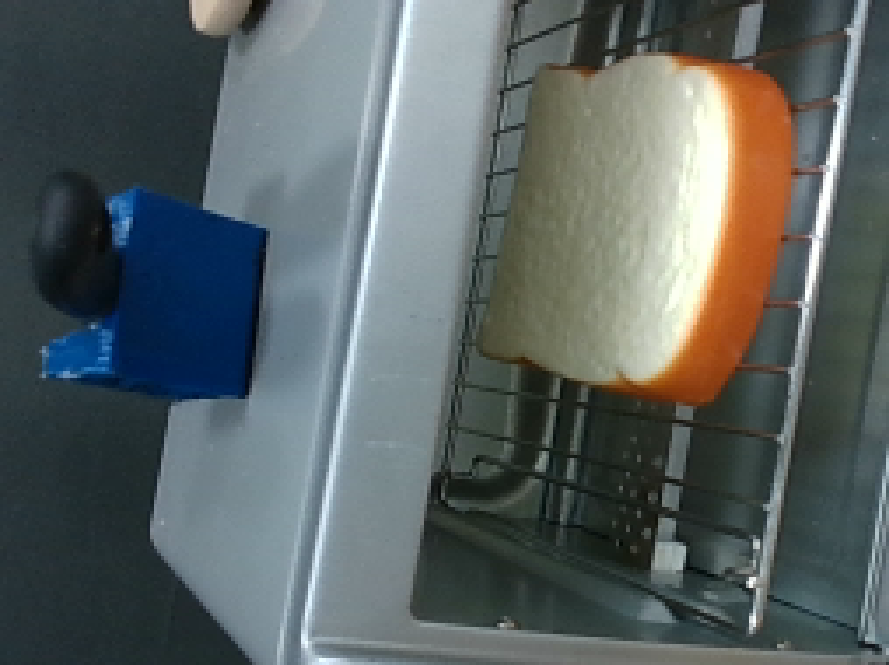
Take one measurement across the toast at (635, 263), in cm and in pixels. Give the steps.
Actual span ≈ 9.7 cm
Opposite edges: (609, 390), (679, 58)
Apparent span = √((679 - 609)² + (390 - 58)²) = 339 px
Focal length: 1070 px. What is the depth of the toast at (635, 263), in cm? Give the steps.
Distance = focal length · actual span / apparent span = 1070 · 9.7 / 339 = 30.6 cm
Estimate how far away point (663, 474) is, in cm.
38.5
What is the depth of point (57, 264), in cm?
21.7
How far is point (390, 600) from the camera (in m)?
0.248
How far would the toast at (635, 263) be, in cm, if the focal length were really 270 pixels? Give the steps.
Distance = focal length · actual span / apparent span = 270 · 9.7 / 339 = 7.7 cm
